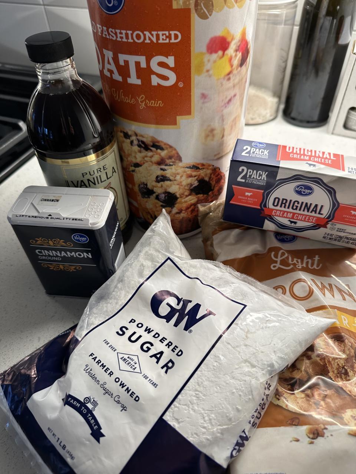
Could a parallel gripper set to 100 millimetres close around the vanilla extract bottle at pixel 72,125? Write 1 for yes and 0 for no.
Answer: 1
How long is it, the white plastic flip lid at pixel 62,207? No need to be exact.
Answer: about 72 millimetres
Guess how far the vanilla extract bottle at pixel 72,125 is from the lens. No need to be exact.
Answer: about 343 millimetres
